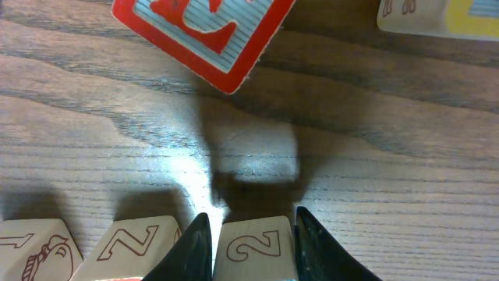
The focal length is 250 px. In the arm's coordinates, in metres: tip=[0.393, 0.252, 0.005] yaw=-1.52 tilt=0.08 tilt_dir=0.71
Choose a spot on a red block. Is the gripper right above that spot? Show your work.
Red block: at (203, 28)
Spot straight below the gripper: (246, 232)
Gap right in the image ≈ -0.006 m
Gap up in the image ≈ 0.069 m
Image right, in the arm's axes = (cos(yaw), sin(yaw)) = (cos(-1.52), sin(-1.52)) = (0.051, -0.999)
Image up, in the arm's axes = (-sin(yaw), cos(yaw)) = (0.999, 0.051)
Move = gap right × image right + gap up × image up = -0.006 × (0.051, -0.999) + 0.069 × (0.999, 0.051) = (0.069, 0.010) m
New position = tip + move = (0.393, 0.252) + (0.069, 0.010) = (0.462, 0.262) m
Length of the move = √(0.069² + 0.010²) = 0.070 m
Lined up (within 0.02 m)? 0.070 ≥ 0.02, so no
